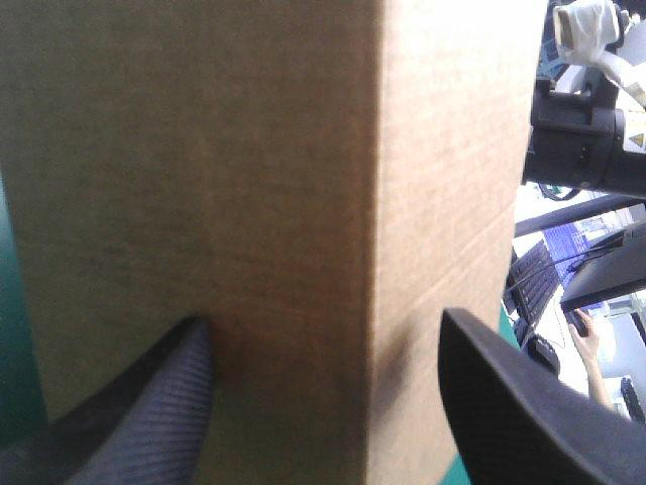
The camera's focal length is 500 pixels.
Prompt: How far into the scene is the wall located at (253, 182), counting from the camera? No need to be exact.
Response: Roughly 4 inches.

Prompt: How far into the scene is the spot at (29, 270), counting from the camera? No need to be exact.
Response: Roughly 6 inches.

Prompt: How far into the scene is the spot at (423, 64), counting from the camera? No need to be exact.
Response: Roughly 4 inches.

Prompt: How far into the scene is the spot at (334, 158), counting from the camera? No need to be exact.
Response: Roughly 4 inches.

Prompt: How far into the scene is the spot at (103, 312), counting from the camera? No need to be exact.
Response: Roughly 5 inches.

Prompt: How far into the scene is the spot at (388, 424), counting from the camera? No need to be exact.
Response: Roughly 5 inches.

